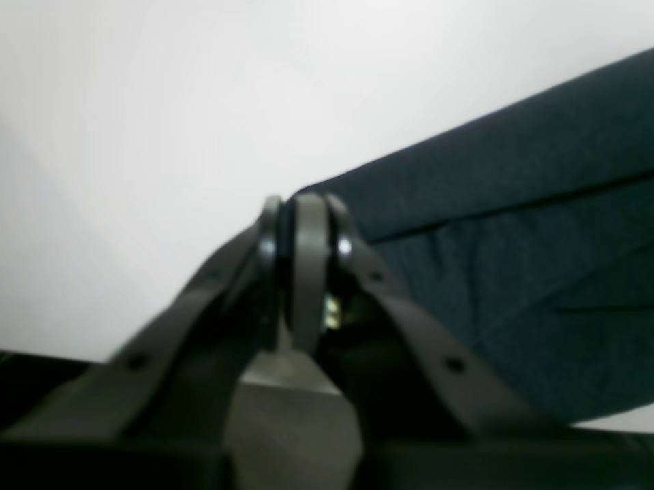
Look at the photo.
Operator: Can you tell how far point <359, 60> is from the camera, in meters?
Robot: 0.160 meters
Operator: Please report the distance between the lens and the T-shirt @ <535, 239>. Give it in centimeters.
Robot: 17.8 centimeters
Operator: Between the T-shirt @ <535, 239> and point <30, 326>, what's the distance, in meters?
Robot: 0.267 meters
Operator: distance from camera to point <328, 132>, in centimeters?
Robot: 16.8 centimeters
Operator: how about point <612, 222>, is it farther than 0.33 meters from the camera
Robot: no
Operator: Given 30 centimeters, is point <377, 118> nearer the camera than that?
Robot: yes
